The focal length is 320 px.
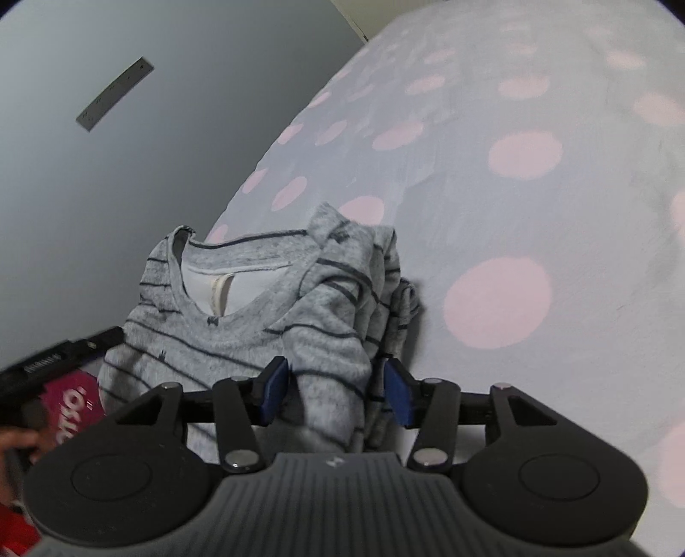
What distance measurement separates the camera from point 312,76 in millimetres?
1572

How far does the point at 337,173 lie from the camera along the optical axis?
0.41 metres

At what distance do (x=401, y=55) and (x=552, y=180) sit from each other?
57.6 centimetres

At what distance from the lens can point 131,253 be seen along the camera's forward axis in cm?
107.5

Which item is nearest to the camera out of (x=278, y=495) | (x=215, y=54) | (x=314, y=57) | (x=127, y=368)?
(x=278, y=495)

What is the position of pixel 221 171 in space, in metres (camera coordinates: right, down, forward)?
(-0.511, -0.513, 1.308)

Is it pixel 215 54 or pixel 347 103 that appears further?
pixel 215 54

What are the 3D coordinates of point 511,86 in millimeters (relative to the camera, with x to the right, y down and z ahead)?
(218, -250, 298)

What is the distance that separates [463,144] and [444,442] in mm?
313

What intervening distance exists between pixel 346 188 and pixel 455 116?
0.16 metres

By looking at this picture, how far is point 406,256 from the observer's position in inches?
10.22

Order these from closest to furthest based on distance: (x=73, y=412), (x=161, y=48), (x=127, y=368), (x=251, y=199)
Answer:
1. (x=127, y=368)
2. (x=251, y=199)
3. (x=73, y=412)
4. (x=161, y=48)

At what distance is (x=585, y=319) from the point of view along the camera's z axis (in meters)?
0.15

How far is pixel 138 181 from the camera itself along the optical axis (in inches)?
41.20

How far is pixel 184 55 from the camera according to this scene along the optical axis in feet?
3.44

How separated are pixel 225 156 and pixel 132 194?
0.46m

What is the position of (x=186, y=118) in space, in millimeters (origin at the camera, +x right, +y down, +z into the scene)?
(-647, -721, 1136)

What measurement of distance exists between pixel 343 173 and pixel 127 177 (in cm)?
107.1

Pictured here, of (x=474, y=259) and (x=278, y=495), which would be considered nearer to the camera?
(x=278, y=495)

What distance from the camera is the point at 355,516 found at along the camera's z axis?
0.137 feet

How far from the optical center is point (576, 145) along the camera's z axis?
0.20 m

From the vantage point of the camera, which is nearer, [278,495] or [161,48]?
[278,495]

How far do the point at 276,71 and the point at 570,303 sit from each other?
175.8cm
